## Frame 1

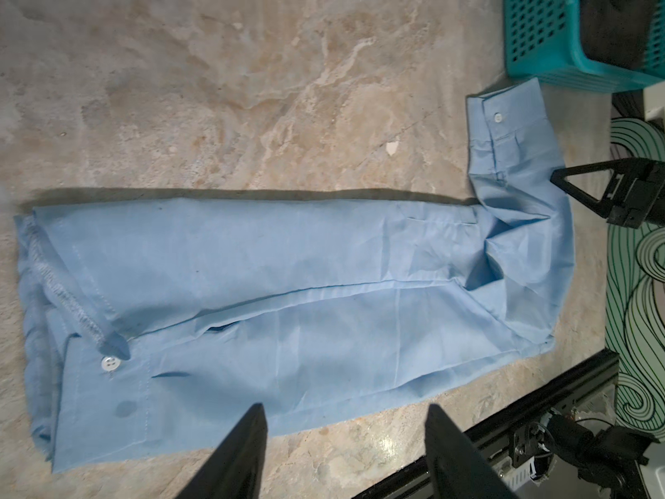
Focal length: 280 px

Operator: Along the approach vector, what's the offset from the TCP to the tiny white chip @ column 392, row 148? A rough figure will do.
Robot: 30 cm
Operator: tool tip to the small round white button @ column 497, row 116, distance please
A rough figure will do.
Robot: 44 cm
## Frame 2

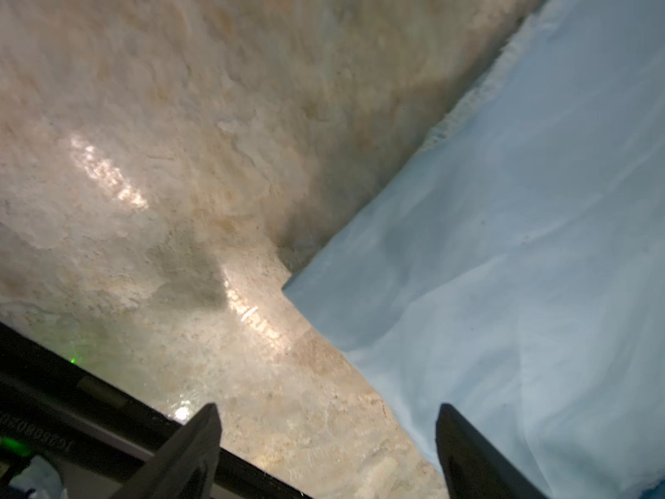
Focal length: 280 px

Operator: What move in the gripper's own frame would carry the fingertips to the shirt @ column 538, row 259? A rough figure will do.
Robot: right by 11 cm, then up by 2 cm, then forward by 7 cm
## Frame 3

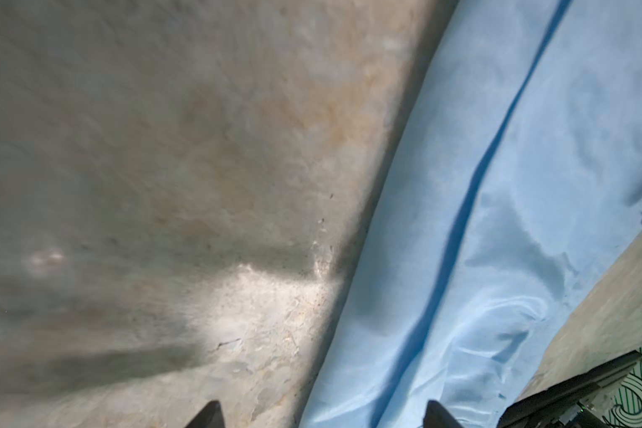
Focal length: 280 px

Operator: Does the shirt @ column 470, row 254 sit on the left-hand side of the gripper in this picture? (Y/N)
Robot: N
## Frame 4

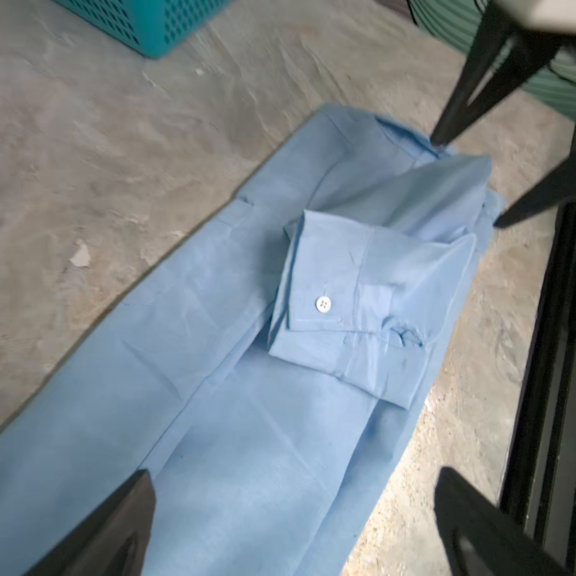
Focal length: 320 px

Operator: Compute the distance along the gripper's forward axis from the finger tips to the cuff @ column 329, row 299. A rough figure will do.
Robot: 15 cm
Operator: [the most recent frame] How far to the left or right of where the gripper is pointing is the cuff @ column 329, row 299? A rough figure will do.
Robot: right by 3 cm
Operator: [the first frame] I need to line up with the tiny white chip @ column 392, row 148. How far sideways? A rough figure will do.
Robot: right by 6 cm
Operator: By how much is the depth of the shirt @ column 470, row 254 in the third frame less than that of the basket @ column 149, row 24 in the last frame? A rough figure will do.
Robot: 20 cm
